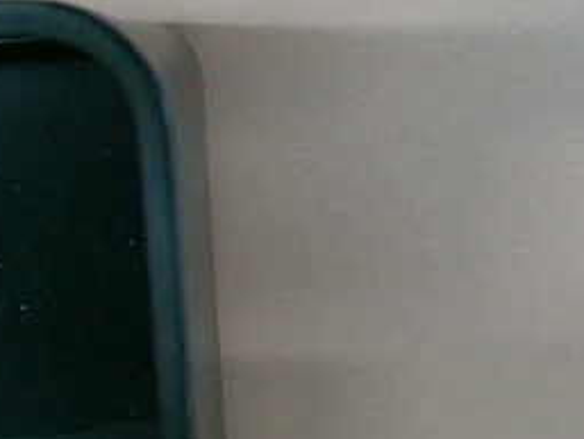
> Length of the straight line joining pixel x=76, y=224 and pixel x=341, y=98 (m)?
0.063 m
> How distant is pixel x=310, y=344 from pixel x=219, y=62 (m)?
0.066 m
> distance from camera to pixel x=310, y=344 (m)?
0.201 m
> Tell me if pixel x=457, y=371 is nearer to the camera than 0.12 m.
No
